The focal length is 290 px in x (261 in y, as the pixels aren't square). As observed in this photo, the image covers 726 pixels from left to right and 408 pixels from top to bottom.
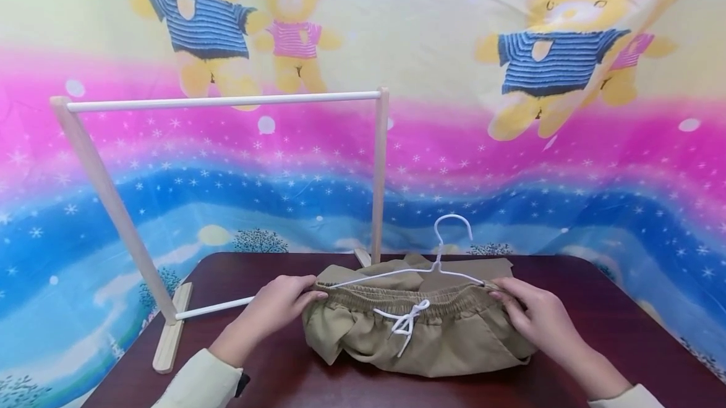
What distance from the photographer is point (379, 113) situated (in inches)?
19.27

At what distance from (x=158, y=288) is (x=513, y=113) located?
0.706 m

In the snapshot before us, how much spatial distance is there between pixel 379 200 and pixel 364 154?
11.4 centimetres

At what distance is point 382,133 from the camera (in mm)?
503

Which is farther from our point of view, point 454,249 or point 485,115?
point 454,249

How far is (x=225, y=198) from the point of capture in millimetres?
683

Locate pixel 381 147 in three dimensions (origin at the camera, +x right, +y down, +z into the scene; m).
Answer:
(0.032, -0.111, 0.518)

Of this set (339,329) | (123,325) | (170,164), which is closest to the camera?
(339,329)

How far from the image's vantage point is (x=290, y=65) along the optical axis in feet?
1.812

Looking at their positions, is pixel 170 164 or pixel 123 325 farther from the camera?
pixel 170 164

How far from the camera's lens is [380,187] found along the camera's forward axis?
0.555 m

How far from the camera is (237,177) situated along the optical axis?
2.093 feet

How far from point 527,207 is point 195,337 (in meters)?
0.789

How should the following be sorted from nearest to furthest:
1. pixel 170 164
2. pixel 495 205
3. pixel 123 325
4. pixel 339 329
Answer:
pixel 339 329 → pixel 123 325 → pixel 170 164 → pixel 495 205

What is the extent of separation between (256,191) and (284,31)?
35.3cm

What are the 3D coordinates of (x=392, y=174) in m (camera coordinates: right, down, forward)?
(0.061, -0.068, 0.611)

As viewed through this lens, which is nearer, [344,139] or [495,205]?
[344,139]

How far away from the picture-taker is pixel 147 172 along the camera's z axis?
561 mm

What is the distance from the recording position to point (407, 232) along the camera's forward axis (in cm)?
72.1

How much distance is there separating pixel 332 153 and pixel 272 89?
18.5cm

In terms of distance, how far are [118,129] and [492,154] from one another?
2.232 feet

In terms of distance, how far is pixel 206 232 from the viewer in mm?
723

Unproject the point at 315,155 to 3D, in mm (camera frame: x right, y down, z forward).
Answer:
(-107, -121, 651)
